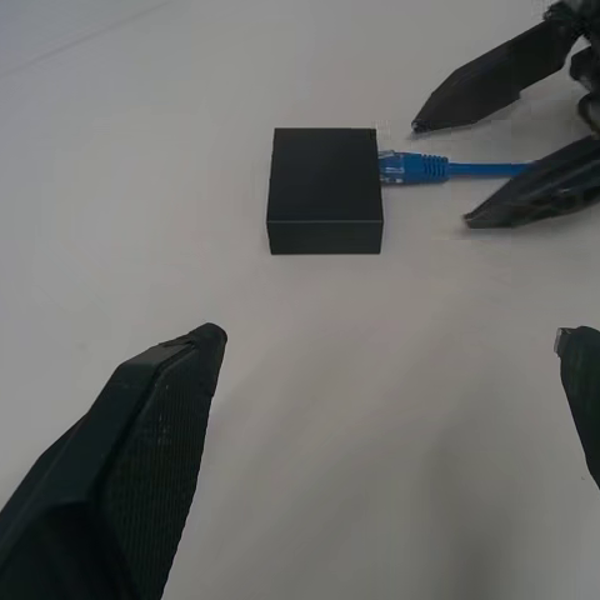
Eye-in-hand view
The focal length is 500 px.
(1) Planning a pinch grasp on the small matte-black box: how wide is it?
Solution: 4.3 centimetres
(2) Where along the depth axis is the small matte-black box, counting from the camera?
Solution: 19.2 centimetres
